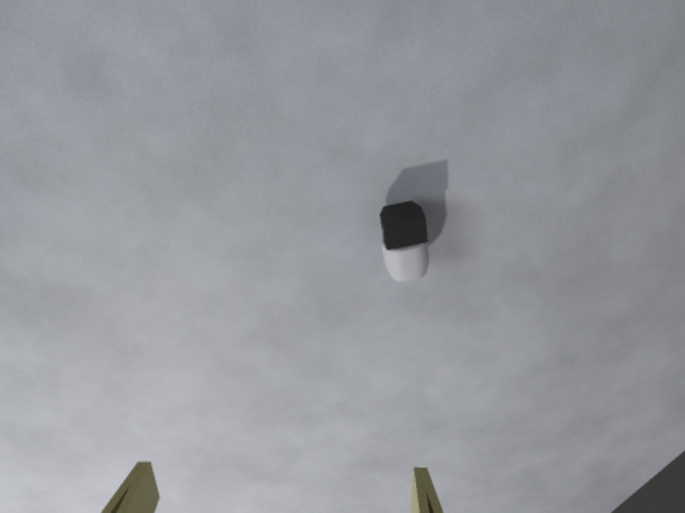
How far off is the plug located at x=404, y=241 from whoever took this picture?

21.8 cm

Say which is more distant from the camera: the spot at x=341, y=84 or the spot at x=624, y=480.

the spot at x=624, y=480

Estimate the camera's range to the spot at x=80, y=349.

25.4 cm

Estimate the distance that separates the plug located at x=404, y=241 and the spot at x=411, y=446.

17.2 cm

Report the depth value at the spot at x=27, y=130.

19.1 cm

Find which of the spot at x=666, y=138 and the spot at x=411, y=446 lies farther from the camera.

the spot at x=411, y=446

